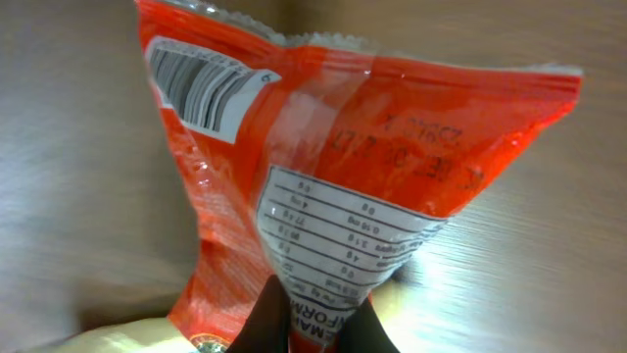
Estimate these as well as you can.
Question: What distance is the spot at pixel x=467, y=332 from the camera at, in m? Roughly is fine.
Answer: 0.20

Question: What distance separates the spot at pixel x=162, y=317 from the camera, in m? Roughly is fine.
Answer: 0.19

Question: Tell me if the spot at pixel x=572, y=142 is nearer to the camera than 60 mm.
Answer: Nope

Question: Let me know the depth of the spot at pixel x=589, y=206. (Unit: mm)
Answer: 164

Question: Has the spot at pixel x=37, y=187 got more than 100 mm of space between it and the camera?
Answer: Yep

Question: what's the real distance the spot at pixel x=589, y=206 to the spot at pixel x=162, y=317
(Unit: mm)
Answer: 244

